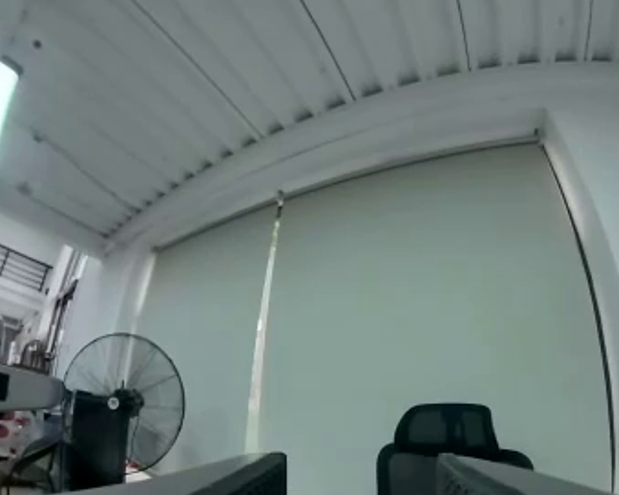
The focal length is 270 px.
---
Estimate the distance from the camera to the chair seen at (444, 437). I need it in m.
0.71 m

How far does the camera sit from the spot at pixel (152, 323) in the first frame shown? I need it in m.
2.53 m

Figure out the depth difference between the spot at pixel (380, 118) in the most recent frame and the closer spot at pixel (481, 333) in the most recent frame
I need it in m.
0.70 m

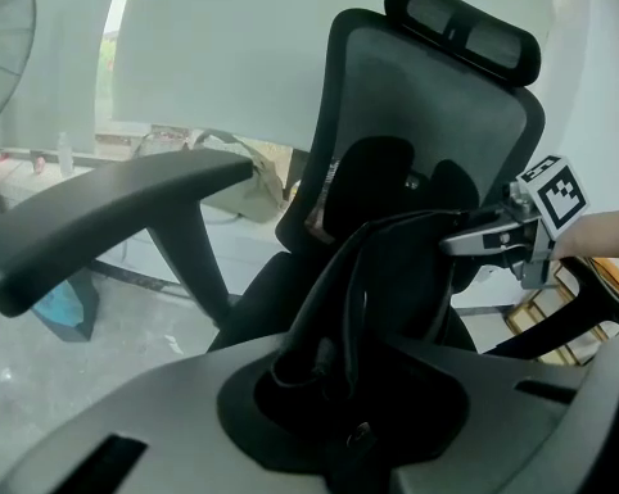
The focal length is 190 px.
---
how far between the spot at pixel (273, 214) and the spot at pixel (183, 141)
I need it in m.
0.41 m

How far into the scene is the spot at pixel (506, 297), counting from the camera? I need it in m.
0.94 m

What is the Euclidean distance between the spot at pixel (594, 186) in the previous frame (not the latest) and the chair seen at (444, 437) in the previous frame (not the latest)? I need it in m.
1.32 m

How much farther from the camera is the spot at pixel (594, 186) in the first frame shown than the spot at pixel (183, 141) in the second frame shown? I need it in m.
0.35 m

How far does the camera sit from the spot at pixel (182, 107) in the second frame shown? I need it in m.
0.53 m

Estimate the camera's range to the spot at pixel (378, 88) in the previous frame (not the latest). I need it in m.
1.82 m

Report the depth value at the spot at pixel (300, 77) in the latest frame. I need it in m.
0.48 m

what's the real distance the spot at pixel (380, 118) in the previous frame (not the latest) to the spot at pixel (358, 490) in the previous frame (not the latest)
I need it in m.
2.15 m

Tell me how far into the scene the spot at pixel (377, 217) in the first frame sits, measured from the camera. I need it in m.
1.72 m

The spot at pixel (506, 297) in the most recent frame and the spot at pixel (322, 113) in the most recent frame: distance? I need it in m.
1.61 m

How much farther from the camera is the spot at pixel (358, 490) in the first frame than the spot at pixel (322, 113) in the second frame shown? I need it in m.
0.63 m

